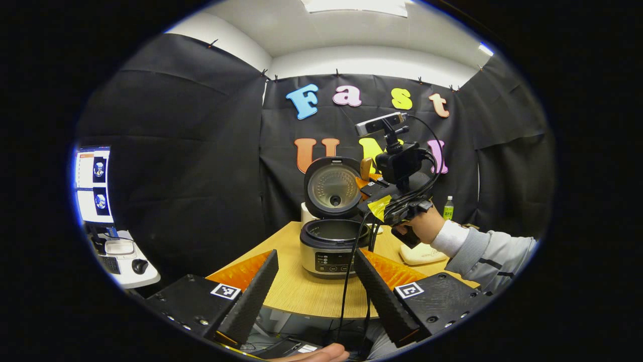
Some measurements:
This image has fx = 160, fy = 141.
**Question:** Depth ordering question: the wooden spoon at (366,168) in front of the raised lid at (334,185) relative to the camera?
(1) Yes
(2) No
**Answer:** 1

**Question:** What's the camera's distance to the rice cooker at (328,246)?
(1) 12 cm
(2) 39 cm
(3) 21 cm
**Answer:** 2

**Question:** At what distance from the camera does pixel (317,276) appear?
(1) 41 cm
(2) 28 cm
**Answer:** 1

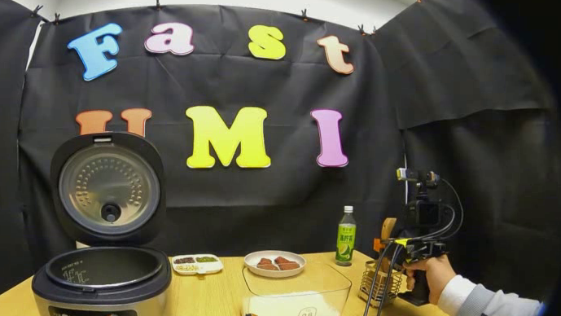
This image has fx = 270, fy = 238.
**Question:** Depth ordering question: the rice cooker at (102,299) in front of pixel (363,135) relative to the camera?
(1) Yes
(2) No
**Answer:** 1

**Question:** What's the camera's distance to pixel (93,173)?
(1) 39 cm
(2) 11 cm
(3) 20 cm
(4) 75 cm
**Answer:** 1

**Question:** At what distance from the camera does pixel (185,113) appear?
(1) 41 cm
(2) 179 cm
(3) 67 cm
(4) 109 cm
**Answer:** 4

